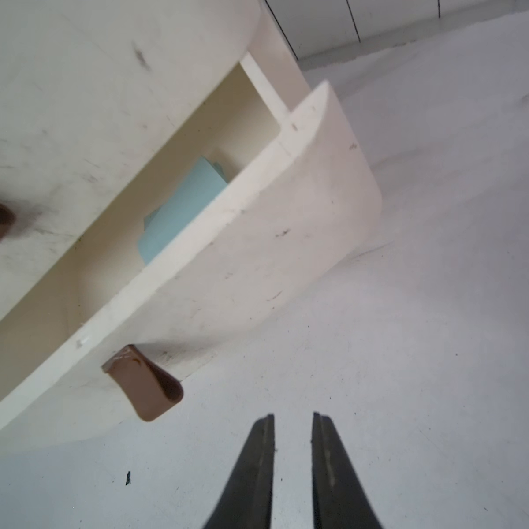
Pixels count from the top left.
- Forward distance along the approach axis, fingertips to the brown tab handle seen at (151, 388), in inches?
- Approximately 1.3 in.
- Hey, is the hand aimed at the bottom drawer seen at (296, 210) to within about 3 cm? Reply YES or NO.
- NO.
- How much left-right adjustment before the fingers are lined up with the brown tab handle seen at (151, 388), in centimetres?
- Should be 6.4 cm to the left.
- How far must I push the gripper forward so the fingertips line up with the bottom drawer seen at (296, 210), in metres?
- About 0.049 m, forward only.
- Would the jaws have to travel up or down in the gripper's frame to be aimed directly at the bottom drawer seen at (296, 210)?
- You'd move up.
